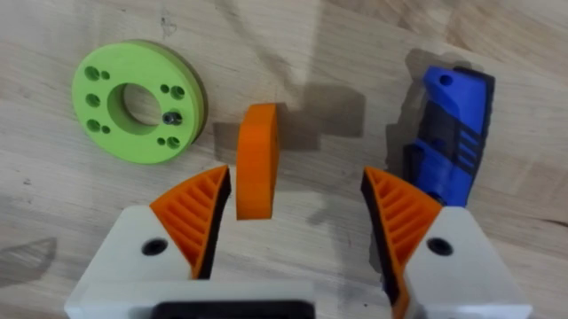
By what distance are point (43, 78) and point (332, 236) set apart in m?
0.263

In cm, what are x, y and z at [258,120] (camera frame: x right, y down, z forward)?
(-1.8, -2.1, 20.2)

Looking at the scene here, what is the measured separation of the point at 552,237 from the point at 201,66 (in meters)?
0.335

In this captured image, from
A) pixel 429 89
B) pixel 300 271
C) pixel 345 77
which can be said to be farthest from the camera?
pixel 300 271

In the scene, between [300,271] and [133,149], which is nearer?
[133,149]

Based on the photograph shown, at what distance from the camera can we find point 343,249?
0.996 feet

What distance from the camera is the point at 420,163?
0.748 feet

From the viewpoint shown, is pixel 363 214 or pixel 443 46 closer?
pixel 443 46

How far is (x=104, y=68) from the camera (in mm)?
214

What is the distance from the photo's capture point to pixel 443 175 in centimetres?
22.3

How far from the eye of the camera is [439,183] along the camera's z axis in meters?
0.226

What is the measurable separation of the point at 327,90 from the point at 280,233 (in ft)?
0.452

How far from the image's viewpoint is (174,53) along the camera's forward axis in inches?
8.99

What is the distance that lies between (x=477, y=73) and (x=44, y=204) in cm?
36.0

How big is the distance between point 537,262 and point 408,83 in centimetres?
22.4

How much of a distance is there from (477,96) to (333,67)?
0.306 ft

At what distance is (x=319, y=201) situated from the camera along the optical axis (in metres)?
0.280

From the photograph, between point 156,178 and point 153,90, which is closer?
point 153,90

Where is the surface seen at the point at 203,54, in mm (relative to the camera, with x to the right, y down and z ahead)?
(-59, -71, 228)

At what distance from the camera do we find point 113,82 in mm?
218

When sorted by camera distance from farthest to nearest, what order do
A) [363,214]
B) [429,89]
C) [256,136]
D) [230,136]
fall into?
[363,214] > [230,136] > [429,89] > [256,136]

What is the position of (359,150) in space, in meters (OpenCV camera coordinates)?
(0.057, -0.004, 0.258)

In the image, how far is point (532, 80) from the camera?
0.755 feet
